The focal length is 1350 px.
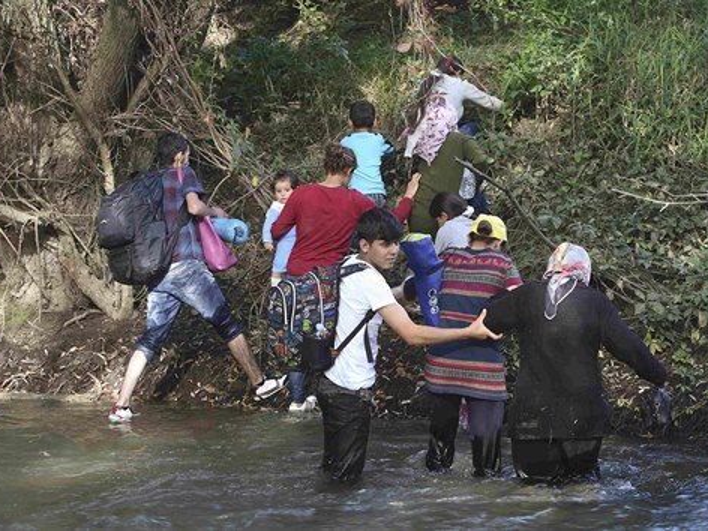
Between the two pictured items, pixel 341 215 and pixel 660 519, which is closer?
pixel 660 519

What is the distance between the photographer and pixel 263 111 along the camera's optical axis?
1434 centimetres

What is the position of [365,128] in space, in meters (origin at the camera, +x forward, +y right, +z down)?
(10.80, 0.09, -1.10)

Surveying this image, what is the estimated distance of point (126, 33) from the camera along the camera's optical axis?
12.0 metres

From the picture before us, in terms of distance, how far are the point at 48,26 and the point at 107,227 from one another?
278 cm

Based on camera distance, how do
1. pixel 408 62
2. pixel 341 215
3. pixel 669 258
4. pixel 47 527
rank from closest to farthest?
1. pixel 47 527
2. pixel 341 215
3. pixel 669 258
4. pixel 408 62

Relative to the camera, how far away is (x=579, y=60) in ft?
42.1

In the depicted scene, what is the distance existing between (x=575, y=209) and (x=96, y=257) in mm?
4484

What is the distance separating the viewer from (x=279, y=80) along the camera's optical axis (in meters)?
14.5

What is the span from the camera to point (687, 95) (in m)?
12.3

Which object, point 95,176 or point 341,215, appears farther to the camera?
point 95,176

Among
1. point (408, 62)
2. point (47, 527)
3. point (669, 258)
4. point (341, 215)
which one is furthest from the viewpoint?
point (408, 62)

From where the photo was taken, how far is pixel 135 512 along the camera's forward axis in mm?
7665

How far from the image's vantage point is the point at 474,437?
8101mm

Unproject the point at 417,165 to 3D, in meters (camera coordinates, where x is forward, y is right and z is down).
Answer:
(11.59, 0.55, -0.86)

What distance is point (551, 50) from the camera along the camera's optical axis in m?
13.0

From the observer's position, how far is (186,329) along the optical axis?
39.9 ft

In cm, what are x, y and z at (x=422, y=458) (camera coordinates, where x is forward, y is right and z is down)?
(910, 46, 130)

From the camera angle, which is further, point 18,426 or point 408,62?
point 408,62

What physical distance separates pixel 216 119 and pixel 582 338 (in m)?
5.91

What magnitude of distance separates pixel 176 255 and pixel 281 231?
120 cm

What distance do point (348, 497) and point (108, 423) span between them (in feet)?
10.4

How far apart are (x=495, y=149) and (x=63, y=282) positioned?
4.34m
